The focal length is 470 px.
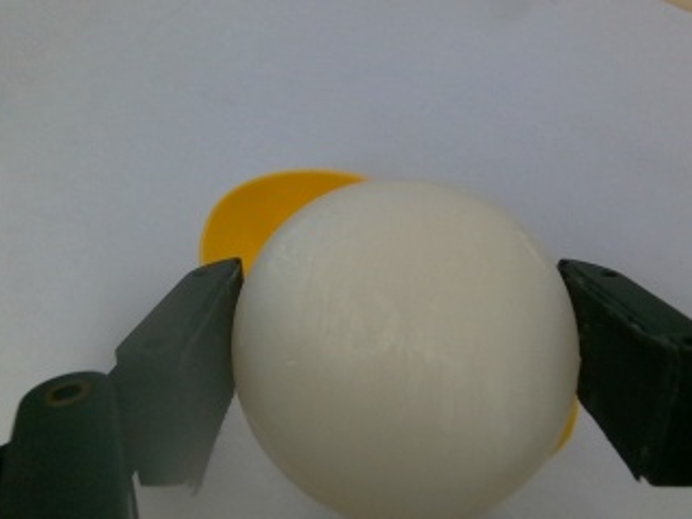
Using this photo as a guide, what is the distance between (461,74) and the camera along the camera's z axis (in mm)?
250

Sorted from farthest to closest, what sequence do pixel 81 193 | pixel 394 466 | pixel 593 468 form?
pixel 81 193, pixel 593 468, pixel 394 466

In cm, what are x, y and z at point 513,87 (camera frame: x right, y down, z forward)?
(8.7, -9.0, 24.2)

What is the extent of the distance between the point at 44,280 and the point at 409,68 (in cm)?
21.5

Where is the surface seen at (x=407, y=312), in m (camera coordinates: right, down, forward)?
(0.009, 0.008, 0.069)

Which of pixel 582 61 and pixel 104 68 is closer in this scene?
pixel 582 61

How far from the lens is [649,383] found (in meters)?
0.067

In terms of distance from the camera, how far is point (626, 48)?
0.243 metres

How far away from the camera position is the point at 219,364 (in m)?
0.080

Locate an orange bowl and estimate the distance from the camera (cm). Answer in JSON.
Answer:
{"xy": [258, 210], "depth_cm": 17.1}

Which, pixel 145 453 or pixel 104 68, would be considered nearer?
pixel 145 453

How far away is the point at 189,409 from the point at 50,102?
0.287m

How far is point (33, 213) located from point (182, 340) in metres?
0.229

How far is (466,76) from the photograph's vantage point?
250 mm

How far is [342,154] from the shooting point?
23.7cm

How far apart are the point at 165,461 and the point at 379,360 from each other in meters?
0.035

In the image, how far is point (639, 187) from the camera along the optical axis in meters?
0.208

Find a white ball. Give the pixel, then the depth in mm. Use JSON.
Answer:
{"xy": [403, 349], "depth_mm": 67}

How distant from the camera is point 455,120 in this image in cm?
23.8
